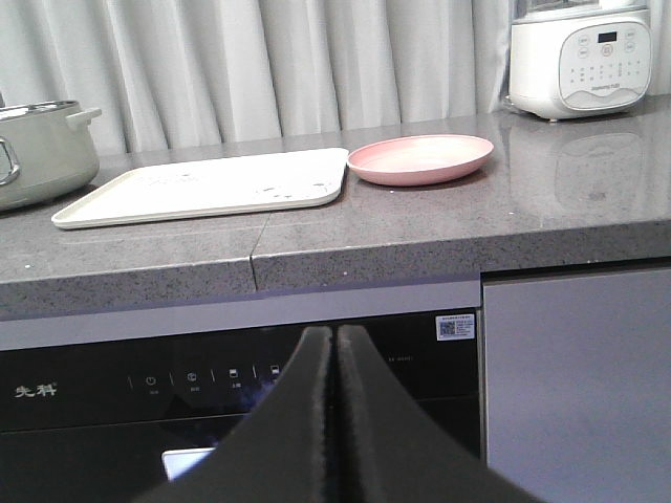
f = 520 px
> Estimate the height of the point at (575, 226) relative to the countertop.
0.000 m
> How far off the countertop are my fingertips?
0.129 m
